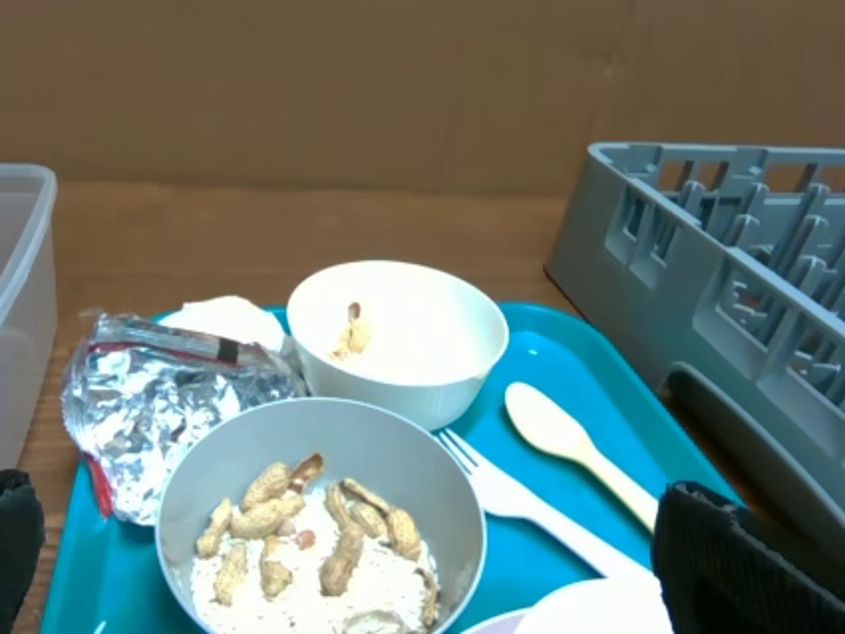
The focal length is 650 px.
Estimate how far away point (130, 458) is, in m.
0.283
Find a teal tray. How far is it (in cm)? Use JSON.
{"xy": [112, 593], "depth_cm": 25.0}
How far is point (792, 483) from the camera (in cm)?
30.0
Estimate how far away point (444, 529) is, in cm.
25.8
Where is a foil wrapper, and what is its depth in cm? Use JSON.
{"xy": [160, 382], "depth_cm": 29.0}
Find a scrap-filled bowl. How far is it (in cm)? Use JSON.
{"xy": [376, 452], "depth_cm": 28.5}
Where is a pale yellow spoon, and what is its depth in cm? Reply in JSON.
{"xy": [543, 424], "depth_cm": 34.0}
